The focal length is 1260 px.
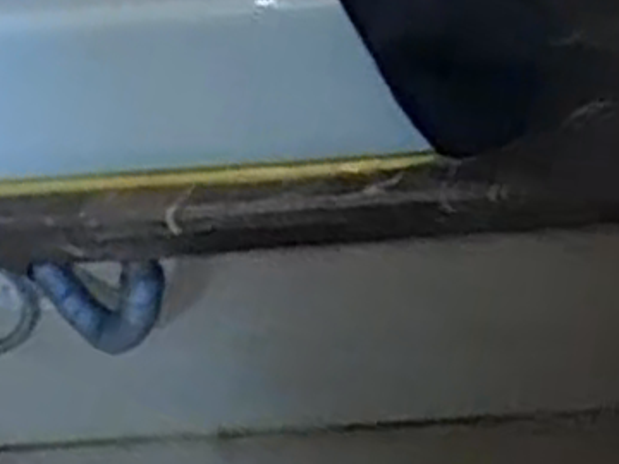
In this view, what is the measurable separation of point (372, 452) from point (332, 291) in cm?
22.4

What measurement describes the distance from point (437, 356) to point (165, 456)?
29.3cm

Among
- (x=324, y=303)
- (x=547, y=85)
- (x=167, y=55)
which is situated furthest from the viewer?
(x=324, y=303)

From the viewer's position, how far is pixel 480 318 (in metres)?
1.216

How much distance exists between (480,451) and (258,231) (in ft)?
2.476

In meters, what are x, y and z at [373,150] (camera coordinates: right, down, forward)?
(0.031, -0.039, 0.605)

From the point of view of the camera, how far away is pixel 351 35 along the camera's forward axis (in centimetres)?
53.9

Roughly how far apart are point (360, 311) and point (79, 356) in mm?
282

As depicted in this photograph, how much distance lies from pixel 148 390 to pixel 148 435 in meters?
0.067

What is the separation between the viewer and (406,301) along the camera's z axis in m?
1.191

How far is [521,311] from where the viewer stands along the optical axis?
120.5 centimetres

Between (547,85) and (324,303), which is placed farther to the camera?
(324,303)

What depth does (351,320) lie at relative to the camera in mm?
1219

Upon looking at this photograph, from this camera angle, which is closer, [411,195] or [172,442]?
[411,195]

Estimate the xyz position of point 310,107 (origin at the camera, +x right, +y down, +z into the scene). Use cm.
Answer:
(0.0, -5.9, 58.9)

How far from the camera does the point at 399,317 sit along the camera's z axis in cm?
121.8

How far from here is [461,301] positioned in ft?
3.922

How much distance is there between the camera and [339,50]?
0.543 m

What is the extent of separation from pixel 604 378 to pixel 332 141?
0.757 metres

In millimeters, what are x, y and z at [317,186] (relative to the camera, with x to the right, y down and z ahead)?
(4, -22, 597)

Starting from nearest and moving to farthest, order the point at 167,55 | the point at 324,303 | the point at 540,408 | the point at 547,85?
the point at 167,55
the point at 547,85
the point at 324,303
the point at 540,408

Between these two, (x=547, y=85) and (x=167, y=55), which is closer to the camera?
(x=167, y=55)

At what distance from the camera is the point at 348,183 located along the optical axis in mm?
597
